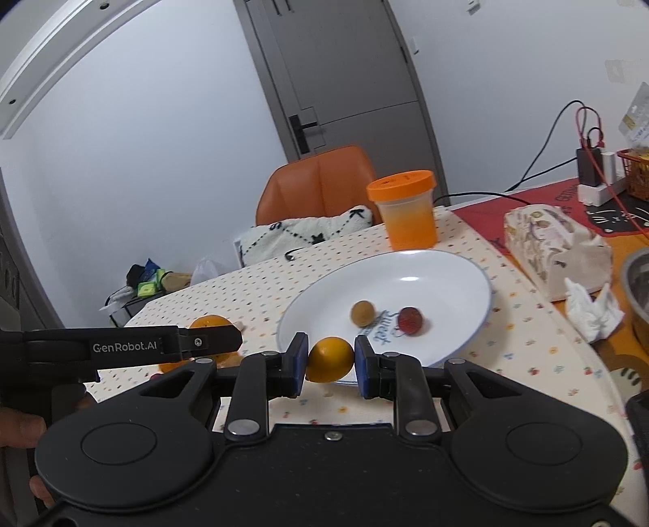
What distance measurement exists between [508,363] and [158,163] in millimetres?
2029

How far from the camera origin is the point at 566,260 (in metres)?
0.217

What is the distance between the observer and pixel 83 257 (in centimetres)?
180.9

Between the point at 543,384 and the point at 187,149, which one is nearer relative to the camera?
the point at 543,384

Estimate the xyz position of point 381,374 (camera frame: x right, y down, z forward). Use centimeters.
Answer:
(1.6, 3.5, 9.4)

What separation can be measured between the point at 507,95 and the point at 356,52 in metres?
1.010

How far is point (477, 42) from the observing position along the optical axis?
791 millimetres

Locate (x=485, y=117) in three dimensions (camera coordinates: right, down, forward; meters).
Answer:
(0.619, -0.612, 1.013)

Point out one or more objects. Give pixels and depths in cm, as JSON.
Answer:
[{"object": "smaller orange", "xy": [329, 360], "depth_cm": 11.9}]

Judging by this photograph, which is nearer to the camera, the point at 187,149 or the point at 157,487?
the point at 157,487

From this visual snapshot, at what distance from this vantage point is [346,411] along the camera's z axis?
22.0cm

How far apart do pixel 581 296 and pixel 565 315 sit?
4.0 cm

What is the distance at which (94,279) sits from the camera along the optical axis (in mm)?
1886

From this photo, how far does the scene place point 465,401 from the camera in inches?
2.60

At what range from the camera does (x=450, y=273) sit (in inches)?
11.83

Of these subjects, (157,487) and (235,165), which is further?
(235,165)

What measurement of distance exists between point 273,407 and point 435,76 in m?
1.615

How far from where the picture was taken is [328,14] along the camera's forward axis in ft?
4.304
